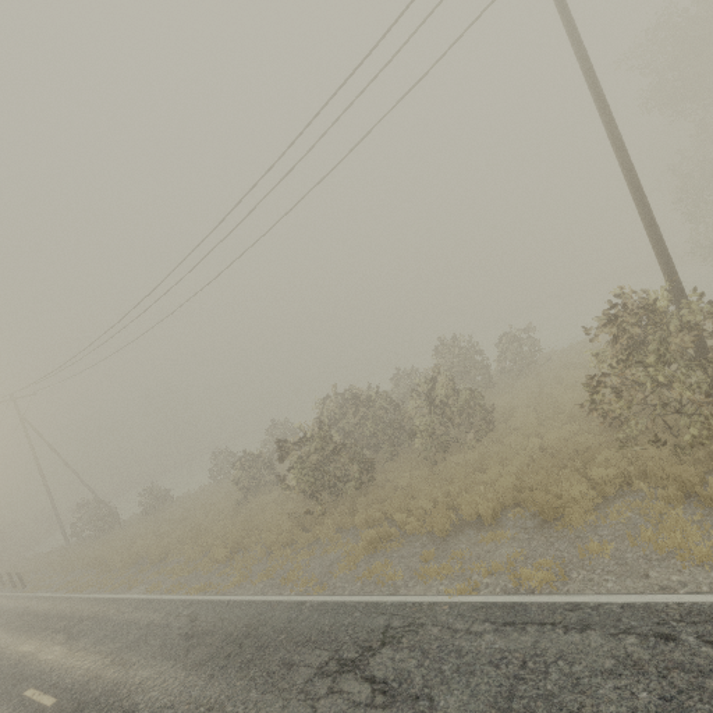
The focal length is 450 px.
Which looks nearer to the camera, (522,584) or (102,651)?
(522,584)

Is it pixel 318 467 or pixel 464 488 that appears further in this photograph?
pixel 318 467

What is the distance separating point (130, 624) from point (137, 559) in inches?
336

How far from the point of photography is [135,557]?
65.4ft

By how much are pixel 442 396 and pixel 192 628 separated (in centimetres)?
1031

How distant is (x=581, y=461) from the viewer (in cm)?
1060

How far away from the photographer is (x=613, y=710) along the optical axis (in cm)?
442

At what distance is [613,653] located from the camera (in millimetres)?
5098

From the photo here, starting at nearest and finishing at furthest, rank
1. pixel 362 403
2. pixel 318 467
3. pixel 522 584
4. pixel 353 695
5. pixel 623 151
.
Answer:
pixel 353 695
pixel 522 584
pixel 623 151
pixel 318 467
pixel 362 403

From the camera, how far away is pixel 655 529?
7284 mm

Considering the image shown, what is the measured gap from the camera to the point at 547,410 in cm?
1593

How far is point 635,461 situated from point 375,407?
10.6 metres

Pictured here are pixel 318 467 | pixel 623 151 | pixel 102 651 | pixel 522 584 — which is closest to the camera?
pixel 522 584

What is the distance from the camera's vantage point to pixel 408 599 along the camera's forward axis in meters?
8.01

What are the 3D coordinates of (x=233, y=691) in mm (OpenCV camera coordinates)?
(-2066, 5641, 7348)

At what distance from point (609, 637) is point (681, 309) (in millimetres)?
7556

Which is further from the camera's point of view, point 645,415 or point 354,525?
point 354,525

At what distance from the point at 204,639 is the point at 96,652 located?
13.2ft

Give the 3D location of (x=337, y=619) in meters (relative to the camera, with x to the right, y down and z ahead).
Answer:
(-0.35, 4.98, 8.29)

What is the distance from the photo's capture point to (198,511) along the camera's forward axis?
2336cm

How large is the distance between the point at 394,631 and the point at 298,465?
786 centimetres

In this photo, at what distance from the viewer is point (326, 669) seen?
693cm
